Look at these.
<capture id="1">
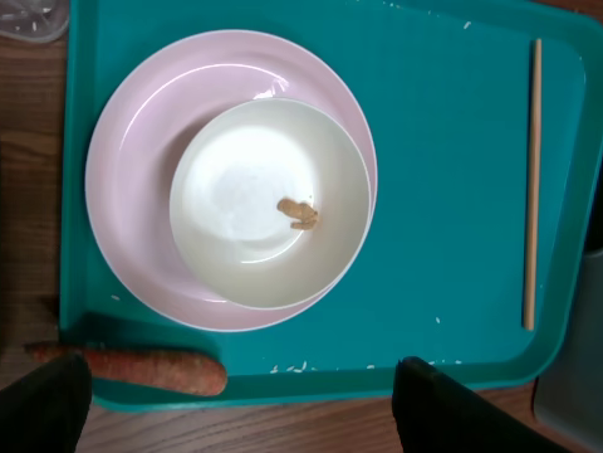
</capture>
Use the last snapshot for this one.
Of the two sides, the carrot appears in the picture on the left.
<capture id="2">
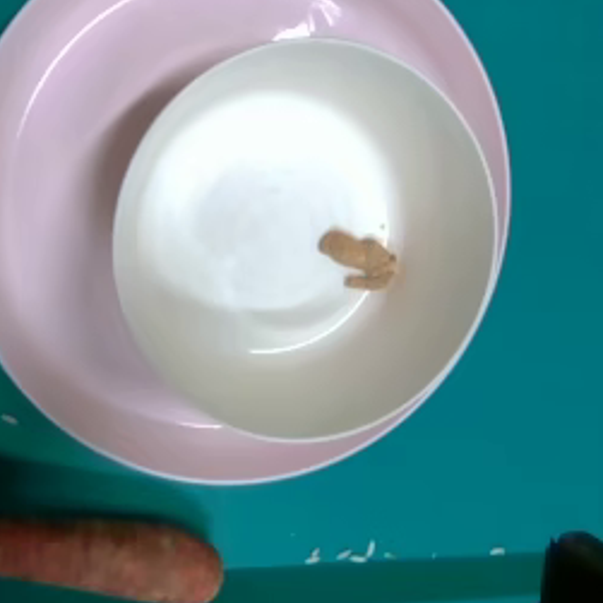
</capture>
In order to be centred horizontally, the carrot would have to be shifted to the right.
